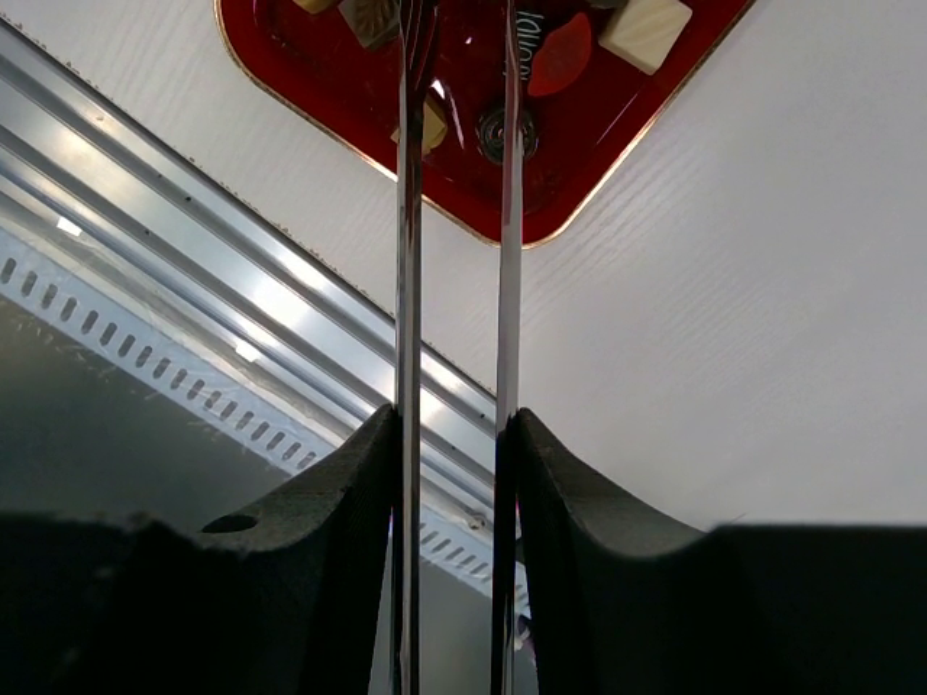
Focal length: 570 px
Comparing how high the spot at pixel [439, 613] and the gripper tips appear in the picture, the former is lower.
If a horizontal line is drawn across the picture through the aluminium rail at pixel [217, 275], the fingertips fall below it.
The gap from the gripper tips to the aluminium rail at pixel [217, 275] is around 19.7 centimeters.
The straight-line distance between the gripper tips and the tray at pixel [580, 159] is 15.1 centimeters.
